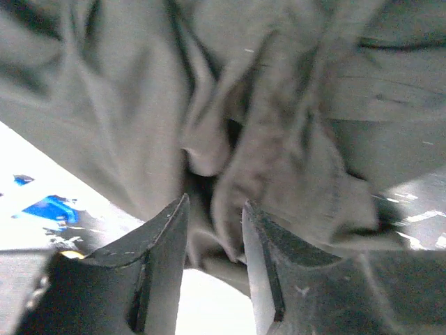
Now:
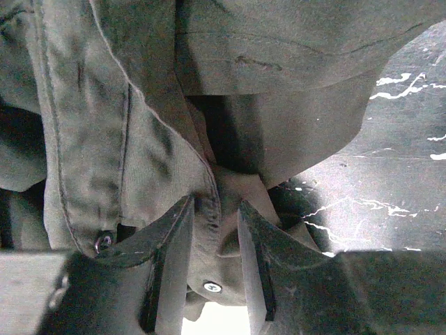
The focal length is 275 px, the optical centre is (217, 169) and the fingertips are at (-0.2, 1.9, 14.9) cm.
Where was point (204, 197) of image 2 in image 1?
[326, 193]
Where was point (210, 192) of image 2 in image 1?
[332, 190]
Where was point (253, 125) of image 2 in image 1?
[372, 144]
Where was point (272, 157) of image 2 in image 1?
[381, 170]
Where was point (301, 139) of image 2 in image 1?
[409, 158]
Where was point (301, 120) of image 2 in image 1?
[413, 143]
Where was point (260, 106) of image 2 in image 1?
[382, 130]
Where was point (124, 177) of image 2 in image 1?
[273, 174]
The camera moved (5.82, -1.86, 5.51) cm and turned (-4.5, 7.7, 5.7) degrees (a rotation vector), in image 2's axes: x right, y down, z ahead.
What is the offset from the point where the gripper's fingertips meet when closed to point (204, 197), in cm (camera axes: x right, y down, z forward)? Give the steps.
In image 1: (326, 193)
Lens distortion: small
Corrected for the turn = (326, 193) rotated by (4.5, -7.7, -5.7) degrees = (286, 162)
Parallax in x = 286 − 204 = 82 px
Pixels from centre = 286 − 217 = 69 px
Depth = (focal length × move right − pixels from centre × move ahead) / parallax = (275 × 5.82 − 69 × 5.51) / 82 = (1600.5 − 380.19) / 82 = 1220.31 / 82 = 14.9 cm
Right of the camera = (x − centre x) × depth / focal length = (204 − 217) × 14.9 / 275 = -0.7 cm
Down from the camera = (y − centre y) × depth / focal length = (197 − 169) × 14.9 / 275 = 1.5 cm
Offset = (right, down, depth) − fingertips = (-0.7, 1.5, 14.9) − (-0.2, 1.9, 14.9) = (-0.5, -0.4, 0.0) cm
Between the fingers? yes
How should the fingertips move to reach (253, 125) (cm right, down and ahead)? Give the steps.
In image 1: (372, 144)
Lens distortion: small
Corrected for the turn = (372, 144) rotated by (4.5, -7.7, -5.7) degrees = (324, 111)
Parallax in x = 324 − 253 = 71 px
Pixels from centre = 324 − 217 = 107 px
Depth = (focal length × move right − pixels from centre × move ahead) / parallax = (275 × 5.82 − 107 × 5.51) / 71 = (1600.5 − 589.57) / 71 = 1010.93 / 71 = 14.2 cm
Right of the camera = (x − centre x) × depth / focal length = (253 − 217) × 14.2 / 275 = 1.9 cm
Down from the camera = (y − centre y) × depth / focal length = (125 − 169) × 14.2 / 275 = -2.3 cm
Offset = (right, down, depth) − fingertips = (1.9, -2.3, 14.2) − (-0.2, 1.9, 14.9) = (2.1, -4.2, -0.7) cm
Between the fingers? no
